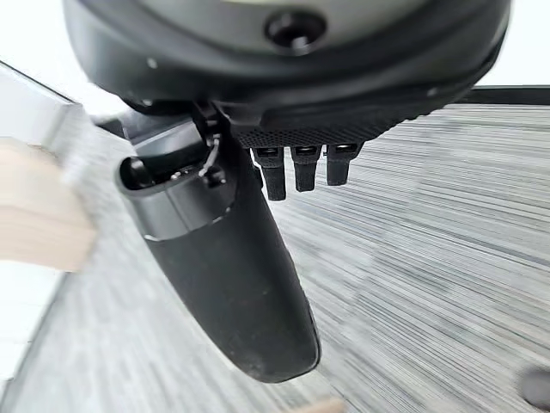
Operator: Tell me the distance from the camera to point (406, 331). In centimetres, please.
Robot: 51.7 centimetres
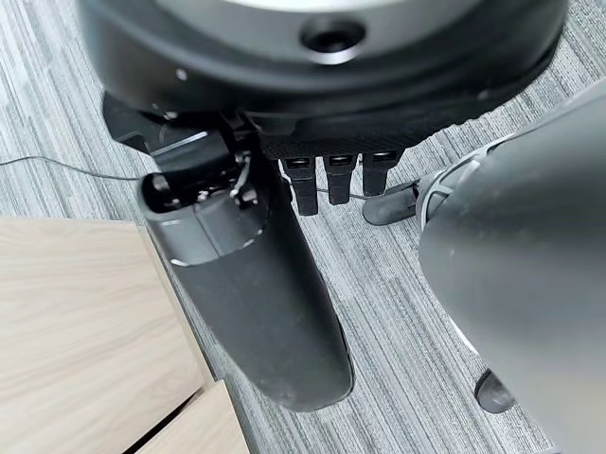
Operator: Tell me the distance from the camera to point (233, 303). In centimetres, please.
Robot: 7.5 centimetres
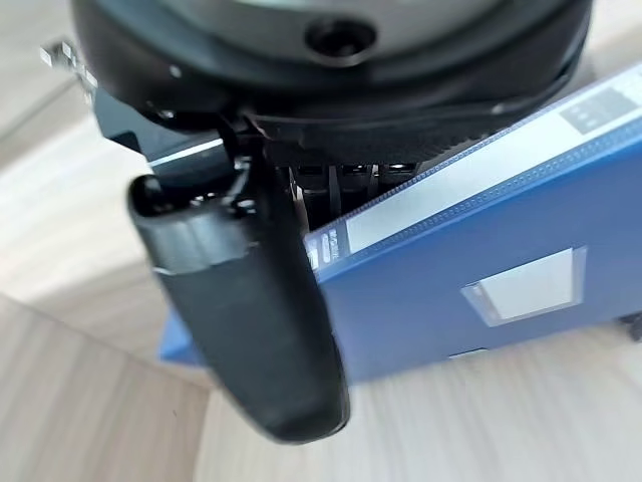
Operator: Tell me the distance from the camera to point (247, 368). In centimetres, please.
Robot: 7.1 centimetres
